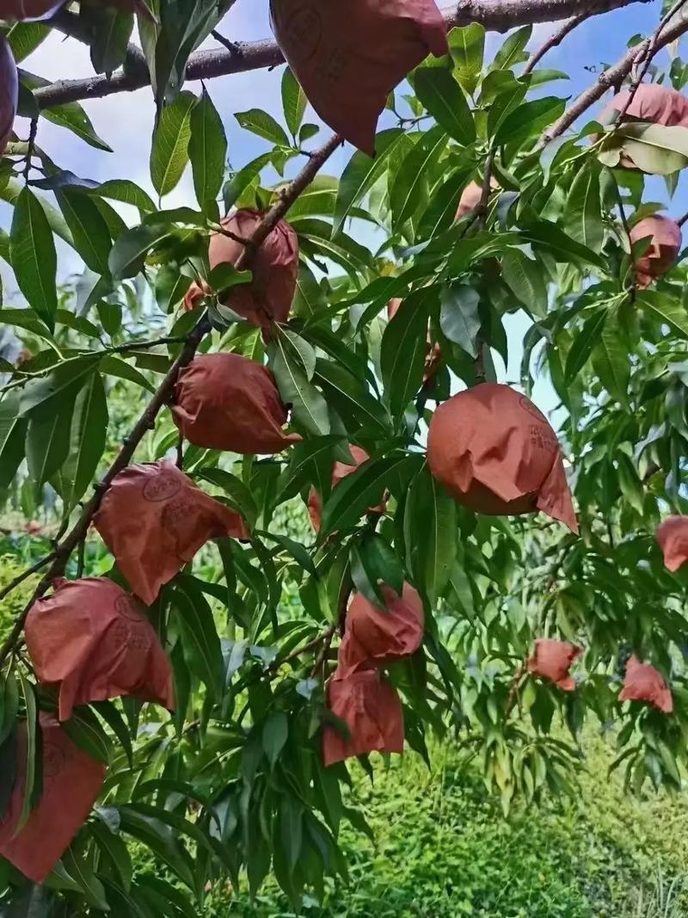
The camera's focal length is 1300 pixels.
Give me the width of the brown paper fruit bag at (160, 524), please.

122 mm

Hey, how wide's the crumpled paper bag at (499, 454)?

97 mm

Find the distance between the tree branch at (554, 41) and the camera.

1416 mm

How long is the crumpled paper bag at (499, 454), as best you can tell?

144 mm

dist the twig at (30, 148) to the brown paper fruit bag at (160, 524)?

337 mm

